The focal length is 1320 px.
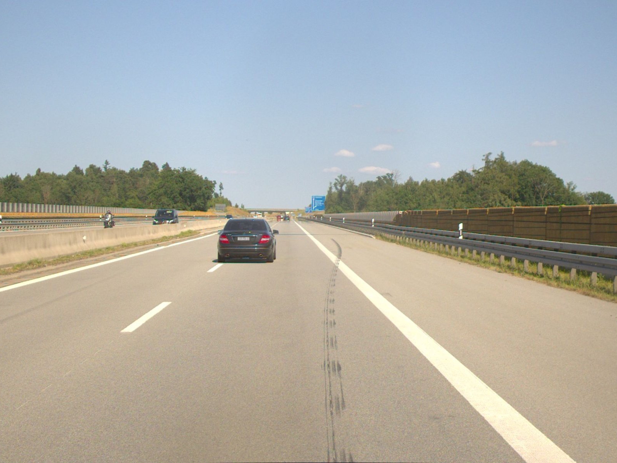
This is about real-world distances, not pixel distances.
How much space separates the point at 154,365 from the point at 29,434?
13.6 feet

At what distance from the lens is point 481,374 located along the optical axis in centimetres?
1273

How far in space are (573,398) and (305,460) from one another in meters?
3.64

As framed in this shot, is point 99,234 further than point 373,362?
Yes

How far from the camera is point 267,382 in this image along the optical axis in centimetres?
1198

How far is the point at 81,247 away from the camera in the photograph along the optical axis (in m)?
45.0

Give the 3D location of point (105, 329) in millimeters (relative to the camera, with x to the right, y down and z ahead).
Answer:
(-2658, 1274, 17306)

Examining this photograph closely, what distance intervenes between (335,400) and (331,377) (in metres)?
1.56

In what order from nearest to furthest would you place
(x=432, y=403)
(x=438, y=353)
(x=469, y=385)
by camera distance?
(x=432, y=403)
(x=469, y=385)
(x=438, y=353)

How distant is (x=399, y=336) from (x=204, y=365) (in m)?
3.90

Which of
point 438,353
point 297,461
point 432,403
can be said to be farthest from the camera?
point 438,353

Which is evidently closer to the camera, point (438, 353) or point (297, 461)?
point (297, 461)

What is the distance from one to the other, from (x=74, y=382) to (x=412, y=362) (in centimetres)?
371

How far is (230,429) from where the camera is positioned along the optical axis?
948 centimetres

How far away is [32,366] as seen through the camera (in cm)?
1308

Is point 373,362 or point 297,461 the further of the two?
point 373,362

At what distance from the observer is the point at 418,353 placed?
47.8 feet

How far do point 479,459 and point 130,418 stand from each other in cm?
283

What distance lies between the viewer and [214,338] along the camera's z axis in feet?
52.7

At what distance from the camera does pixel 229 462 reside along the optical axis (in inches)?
320

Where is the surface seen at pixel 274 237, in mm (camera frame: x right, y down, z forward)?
(-1006, 184, 39287)

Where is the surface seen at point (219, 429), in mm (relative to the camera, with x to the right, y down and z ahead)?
(-631, 1392, 9370)

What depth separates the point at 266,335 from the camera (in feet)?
54.5
